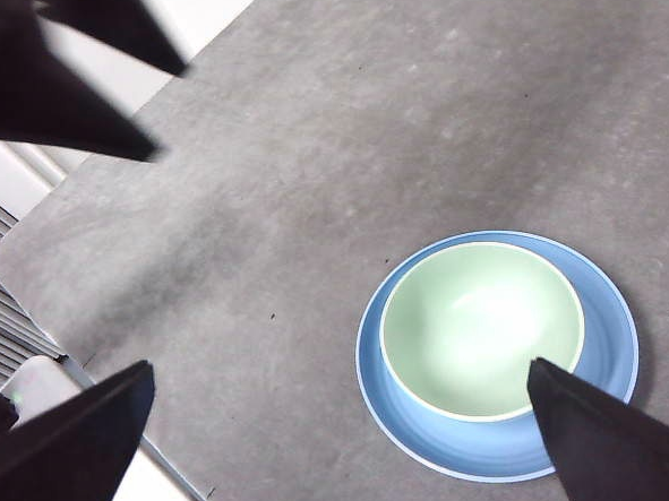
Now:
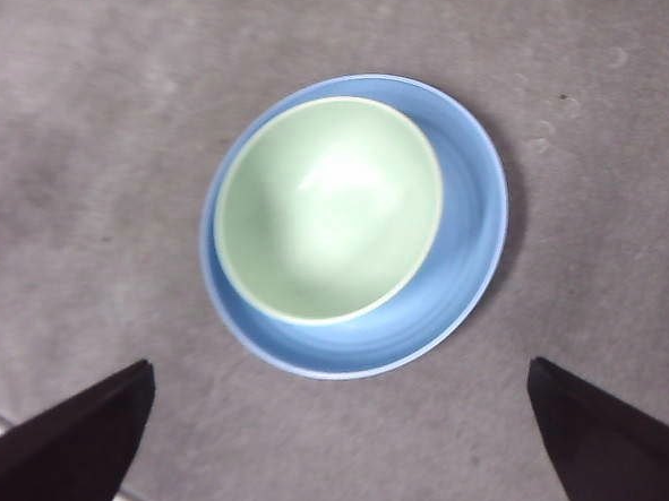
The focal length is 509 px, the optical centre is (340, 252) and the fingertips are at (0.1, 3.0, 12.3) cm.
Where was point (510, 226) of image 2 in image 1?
[638, 384]
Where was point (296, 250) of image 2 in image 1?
[433, 359]
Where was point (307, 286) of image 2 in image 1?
[439, 390]
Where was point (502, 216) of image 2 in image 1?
[632, 373]
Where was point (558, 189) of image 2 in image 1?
out of view
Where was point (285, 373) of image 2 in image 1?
[407, 465]
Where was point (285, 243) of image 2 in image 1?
[426, 350]
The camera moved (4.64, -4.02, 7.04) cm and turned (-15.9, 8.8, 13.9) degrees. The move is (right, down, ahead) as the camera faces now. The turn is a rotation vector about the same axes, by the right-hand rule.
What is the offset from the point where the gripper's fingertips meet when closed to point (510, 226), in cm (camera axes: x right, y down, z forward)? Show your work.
In image 1: (638, 384)
Lens distortion: small
Corrected for the turn = (638, 384) rotated by (15.9, -8.8, -13.9) degrees = (542, 177)
Disparity in y = 177 − 226 = -49 px
Pixels from centre = 177 − 252 = -75 px
Depth = (focal length × move down − pixels from centre × move ahead) ÷ disparity = (509 × (-4.02) − (-75) × 7.04) ÷ (-49) = (-2046.18 − (-528)) ÷ (-49) = -1518.18 ÷ (-49) = 31.0 cm
Right of the camera = (x − centre x) × depth ÷ focal length = (510 − 340) × 31.0 ÷ 509 = 10.4 cm
Down from the camera = (y − centre y) × depth ÷ focal length = (226 − 252) × 31.0 ÷ 509 = -1.6 cm
Offset = (right, down, depth) − fingertips = (10.4, -1.6, 31.0) − (0.1, 3.0, 12.3) = (10.3, -4.6, 18.7) cm
Between the fingers? no
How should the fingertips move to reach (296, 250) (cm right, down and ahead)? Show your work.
In image 1: (433, 359)
Lens distortion: small
Corrected for the turn = (433, 359) rotated by (15.9, -8.8, -13.9) degrees = (359, 201)
Disparity in x = 359 − 296 = 63 px
Pixels from centre = 359 − 340 = 19 px
Depth = (focal length × move right − pixels from centre × move ahead) ÷ disparity = (509 × 4.64 − 19 × 7.04) ÷ 63 = (2361.76 − 133.76) ÷ 63 = 2228 ÷ 63 = 35.4 cm
Right of the camera = (x − centre x) × depth ÷ focal length = (296 − 340) × 35.4 ÷ 509 = -3.1 cm
Down from the camera = (y − centre y) × depth ÷ focal length = (250 − 252) × 35.4 ÷ 509 = -0.1 cm
Offset = (right, down, depth) − fingertips = (-3.1, -0.1, 35.4) − (0.1, 3.0, 12.3) = (-3.2, -3.1, 23.1) cm
Between the fingers? no
